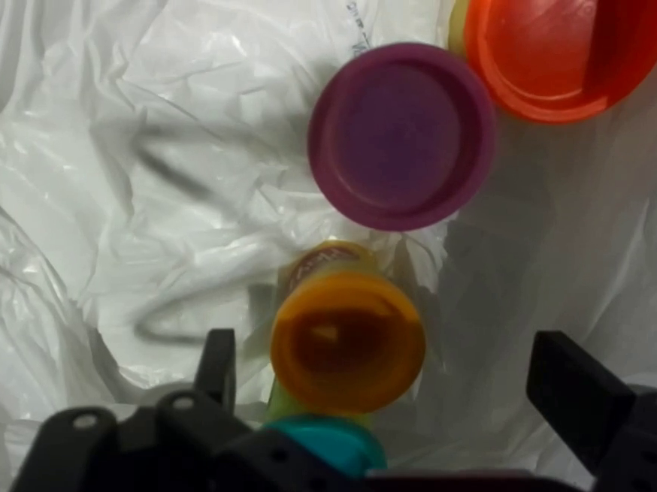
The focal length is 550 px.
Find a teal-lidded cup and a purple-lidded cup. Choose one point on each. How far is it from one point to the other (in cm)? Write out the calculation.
Teal-lidded cup: pixel (326, 439), depth ≈ 18.4 cm
Purple-lidded cup: pixel (403, 136), depth ≈ 15.4 cm
Gap across the image ≈ 9.6 cm
Depth gap = 18.4 − 15.4 = 3.0 cm
Distance = √(gap across the image² + depth gap²) = √(9.6² + 3.0²) = 10.1 cm
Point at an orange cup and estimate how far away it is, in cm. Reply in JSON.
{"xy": [349, 339], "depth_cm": 18.2}
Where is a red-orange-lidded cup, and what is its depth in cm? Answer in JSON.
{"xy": [564, 59], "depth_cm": 14.7}
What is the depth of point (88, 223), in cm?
21.3
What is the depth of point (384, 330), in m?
0.180
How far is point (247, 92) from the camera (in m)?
0.193
